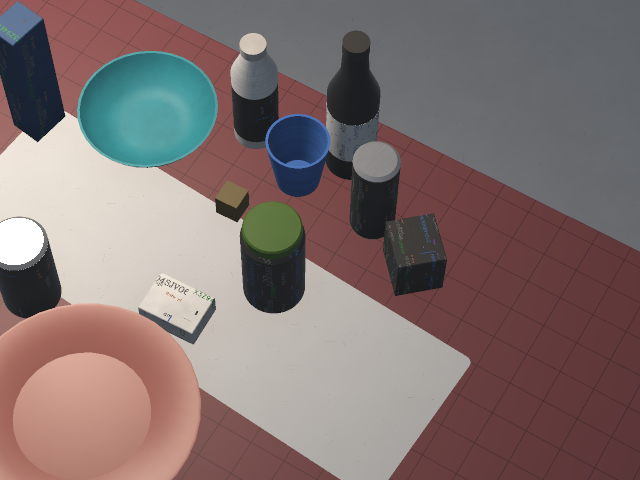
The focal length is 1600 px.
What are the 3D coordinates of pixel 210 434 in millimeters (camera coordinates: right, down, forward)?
(-119, 211, 1733)

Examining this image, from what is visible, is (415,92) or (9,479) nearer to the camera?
(9,479)

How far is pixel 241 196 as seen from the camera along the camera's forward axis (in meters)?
1.845

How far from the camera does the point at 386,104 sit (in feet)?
8.902

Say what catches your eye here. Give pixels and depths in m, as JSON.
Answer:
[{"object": "box", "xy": [414, 254], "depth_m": 1.770}, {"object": "bottle", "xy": [351, 105], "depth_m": 1.769}]

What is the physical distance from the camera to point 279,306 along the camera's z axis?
1.786 m

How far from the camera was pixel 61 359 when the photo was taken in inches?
69.71

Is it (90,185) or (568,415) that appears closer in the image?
(568,415)

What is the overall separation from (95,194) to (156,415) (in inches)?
11.69

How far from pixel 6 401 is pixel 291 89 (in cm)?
52.1

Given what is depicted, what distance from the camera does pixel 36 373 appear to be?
1762 mm

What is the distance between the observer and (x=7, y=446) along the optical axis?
1715 mm

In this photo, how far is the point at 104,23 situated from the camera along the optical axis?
2006 millimetres

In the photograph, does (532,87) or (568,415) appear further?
(532,87)

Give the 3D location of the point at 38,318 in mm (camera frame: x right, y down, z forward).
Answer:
(-314, 87, 1782)

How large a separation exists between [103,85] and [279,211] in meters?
0.347

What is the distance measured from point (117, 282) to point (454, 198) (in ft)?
1.332

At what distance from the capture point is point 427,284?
1810 millimetres
